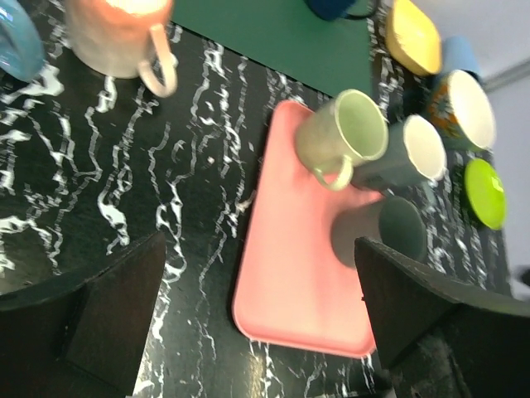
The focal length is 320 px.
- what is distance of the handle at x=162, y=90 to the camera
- Looks like 13in.
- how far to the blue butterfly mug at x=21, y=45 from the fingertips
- Estimated at 9in.
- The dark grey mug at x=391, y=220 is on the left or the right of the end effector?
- Right, that's it.
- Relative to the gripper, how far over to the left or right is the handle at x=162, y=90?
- 4in to the left to line up with the handle at x=162, y=90.
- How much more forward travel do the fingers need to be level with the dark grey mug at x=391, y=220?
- Something like 7in.
